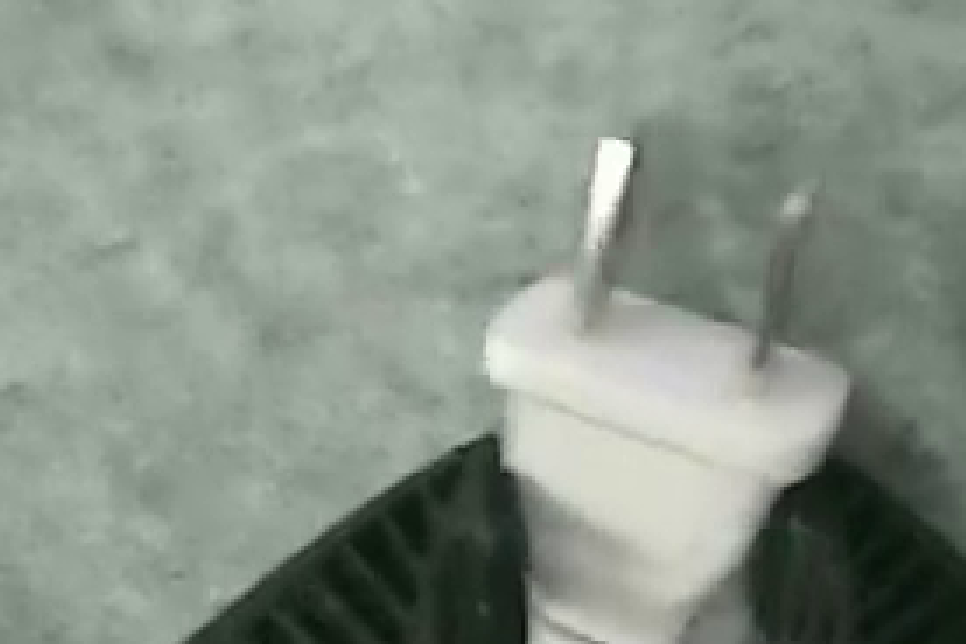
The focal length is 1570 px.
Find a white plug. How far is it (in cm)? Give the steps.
Position in the image: (663, 421)
Endpoints: (488, 372), (753, 534)
Apparent span = √((753 − 488)² + (534 − 372)²) = 311 px
True span ≈ 2.2 cm
Depth = focal length × true span ÷ apparent span = 1570 × 2.2 ÷ 311 = 11.1 cm
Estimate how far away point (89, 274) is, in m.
0.125
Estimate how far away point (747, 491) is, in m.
0.109
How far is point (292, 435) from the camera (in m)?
0.126
